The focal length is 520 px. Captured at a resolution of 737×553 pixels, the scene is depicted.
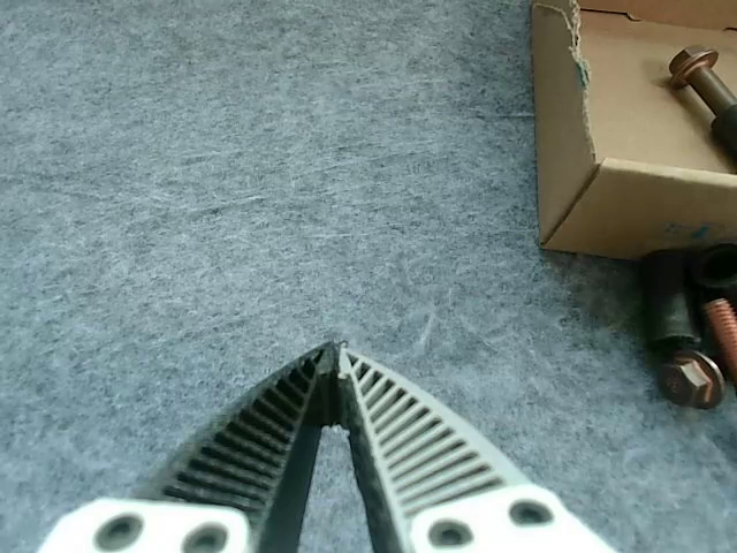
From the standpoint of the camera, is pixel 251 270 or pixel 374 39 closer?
pixel 251 270

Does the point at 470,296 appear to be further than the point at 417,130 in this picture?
No

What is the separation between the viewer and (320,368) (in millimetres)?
121

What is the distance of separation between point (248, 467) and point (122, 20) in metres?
0.25

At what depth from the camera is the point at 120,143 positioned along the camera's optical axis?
21.9 cm

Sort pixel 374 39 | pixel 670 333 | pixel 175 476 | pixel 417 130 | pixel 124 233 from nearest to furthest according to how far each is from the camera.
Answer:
pixel 175 476
pixel 670 333
pixel 124 233
pixel 417 130
pixel 374 39

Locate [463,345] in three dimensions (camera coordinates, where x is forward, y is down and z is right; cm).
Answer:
(18.5, 2.4, 3.4)

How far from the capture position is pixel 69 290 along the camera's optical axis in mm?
188

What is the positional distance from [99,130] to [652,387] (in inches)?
9.40

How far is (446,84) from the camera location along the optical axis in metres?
0.24

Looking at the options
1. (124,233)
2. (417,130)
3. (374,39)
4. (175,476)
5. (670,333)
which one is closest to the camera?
(175,476)

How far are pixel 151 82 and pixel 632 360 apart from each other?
230 mm

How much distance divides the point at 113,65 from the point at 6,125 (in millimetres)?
52

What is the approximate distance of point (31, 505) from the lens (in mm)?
156

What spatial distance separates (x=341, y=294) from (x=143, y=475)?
87 mm

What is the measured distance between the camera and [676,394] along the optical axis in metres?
0.18

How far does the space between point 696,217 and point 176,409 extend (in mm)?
183

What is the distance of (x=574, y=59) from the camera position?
7.26 inches

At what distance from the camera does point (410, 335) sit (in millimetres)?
186

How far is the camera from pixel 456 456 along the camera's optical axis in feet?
0.30

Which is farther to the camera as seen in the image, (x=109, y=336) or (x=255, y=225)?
(x=255, y=225)

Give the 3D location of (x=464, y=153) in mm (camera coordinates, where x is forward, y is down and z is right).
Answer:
(226, -53, 42)

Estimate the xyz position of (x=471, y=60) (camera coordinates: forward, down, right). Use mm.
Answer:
(251, -104, 50)
